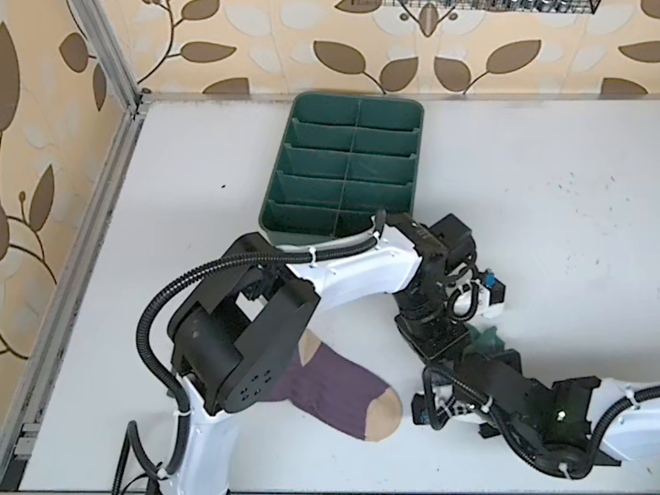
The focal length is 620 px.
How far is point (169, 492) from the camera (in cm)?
62.8
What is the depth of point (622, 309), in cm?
94.4
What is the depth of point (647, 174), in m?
1.11
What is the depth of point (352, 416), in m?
0.84
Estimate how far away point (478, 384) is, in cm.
66.2
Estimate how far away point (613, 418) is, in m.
0.57
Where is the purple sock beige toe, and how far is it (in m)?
(339, 390), 0.860 m
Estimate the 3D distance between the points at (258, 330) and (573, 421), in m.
0.34
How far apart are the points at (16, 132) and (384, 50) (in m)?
0.63
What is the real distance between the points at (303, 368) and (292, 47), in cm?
58.9
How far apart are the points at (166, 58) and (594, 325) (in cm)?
90.2
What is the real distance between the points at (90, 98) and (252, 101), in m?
0.29
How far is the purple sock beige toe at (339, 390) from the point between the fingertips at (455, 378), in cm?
16.2
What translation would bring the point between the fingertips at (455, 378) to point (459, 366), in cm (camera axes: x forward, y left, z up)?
-1.6, -0.4, 2.2
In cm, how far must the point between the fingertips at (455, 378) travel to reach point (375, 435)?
13.2
